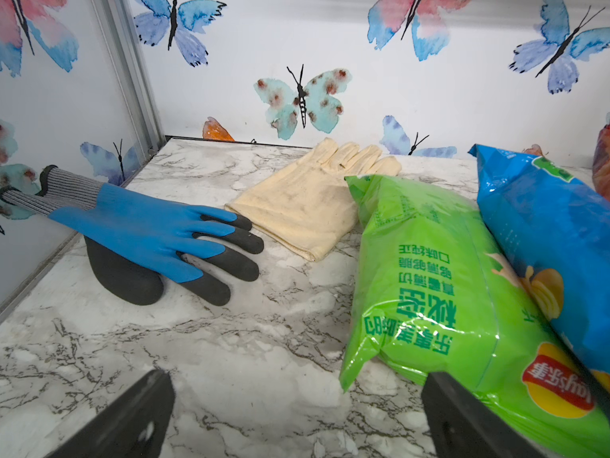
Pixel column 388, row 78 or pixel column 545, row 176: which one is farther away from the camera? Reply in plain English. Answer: Farther: pixel column 388, row 78
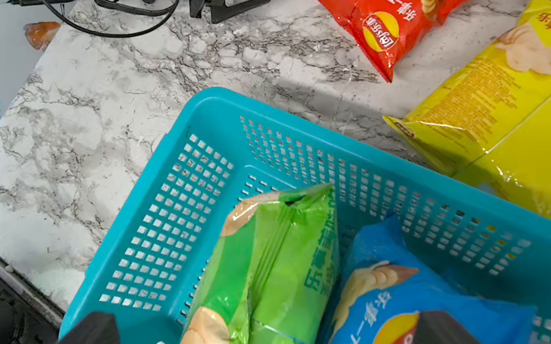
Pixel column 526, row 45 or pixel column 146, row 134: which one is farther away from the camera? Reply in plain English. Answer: Farther: pixel column 146, row 134
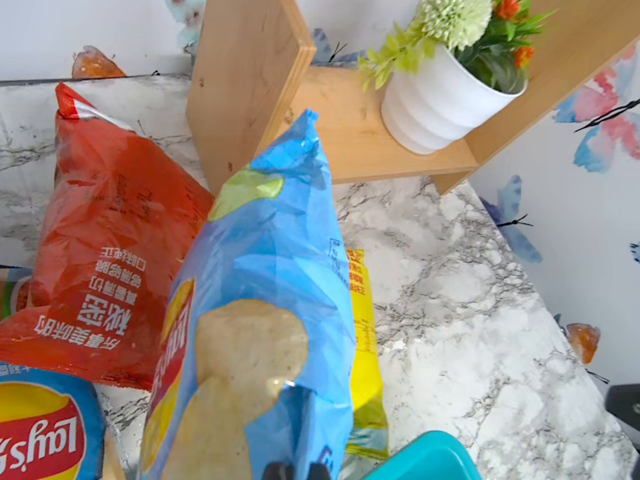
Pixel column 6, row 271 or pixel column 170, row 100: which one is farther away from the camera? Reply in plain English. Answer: Farther: pixel column 170, row 100
